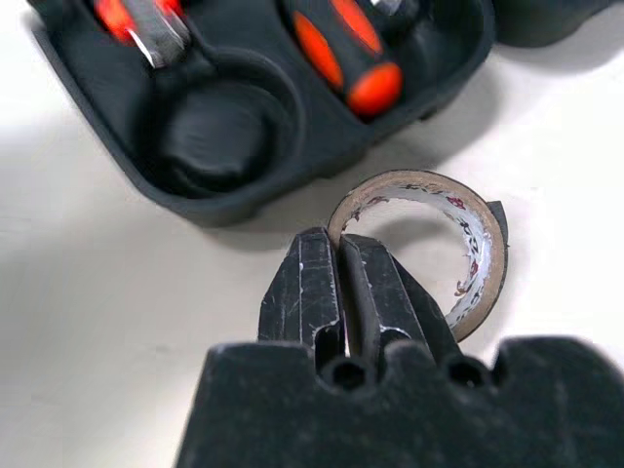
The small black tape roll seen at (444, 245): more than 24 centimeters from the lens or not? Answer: No
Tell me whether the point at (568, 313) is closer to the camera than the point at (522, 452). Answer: No
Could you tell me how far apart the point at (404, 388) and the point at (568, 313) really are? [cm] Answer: 10.7
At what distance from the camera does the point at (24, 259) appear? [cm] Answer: 13.4
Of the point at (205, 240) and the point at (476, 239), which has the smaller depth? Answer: point at (476, 239)
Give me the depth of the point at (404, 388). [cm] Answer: 5.5
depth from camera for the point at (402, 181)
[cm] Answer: 11.7
